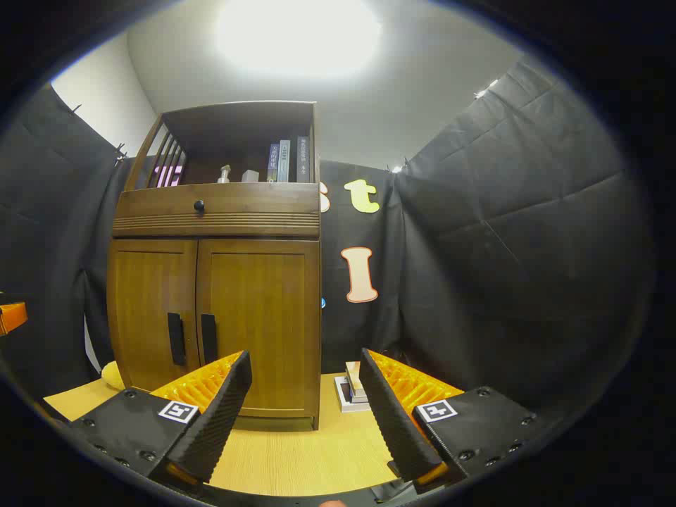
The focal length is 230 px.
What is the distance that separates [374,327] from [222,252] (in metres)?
1.01

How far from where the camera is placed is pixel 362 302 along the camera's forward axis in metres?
1.21

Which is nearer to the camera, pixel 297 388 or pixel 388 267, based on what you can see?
pixel 297 388

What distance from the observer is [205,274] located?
439 millimetres

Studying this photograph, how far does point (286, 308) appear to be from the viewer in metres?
0.47

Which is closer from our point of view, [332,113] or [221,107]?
[221,107]

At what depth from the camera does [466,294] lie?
800mm

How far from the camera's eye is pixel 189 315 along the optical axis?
412mm

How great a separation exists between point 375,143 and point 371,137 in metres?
0.07

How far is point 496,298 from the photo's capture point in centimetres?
64.9

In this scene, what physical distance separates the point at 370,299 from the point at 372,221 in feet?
1.76

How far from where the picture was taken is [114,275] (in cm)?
36.3

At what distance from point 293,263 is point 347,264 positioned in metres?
0.75

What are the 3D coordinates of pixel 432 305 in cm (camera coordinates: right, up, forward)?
(45.7, -27.2, 98.8)

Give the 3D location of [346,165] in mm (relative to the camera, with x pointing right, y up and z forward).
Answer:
(82, 737, 1557)

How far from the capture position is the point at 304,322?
47.5 centimetres

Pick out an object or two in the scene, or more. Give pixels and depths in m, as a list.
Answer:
- shut shoe cabinet (214, 324): 0.414 m

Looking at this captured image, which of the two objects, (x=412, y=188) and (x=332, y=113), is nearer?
(x=412, y=188)
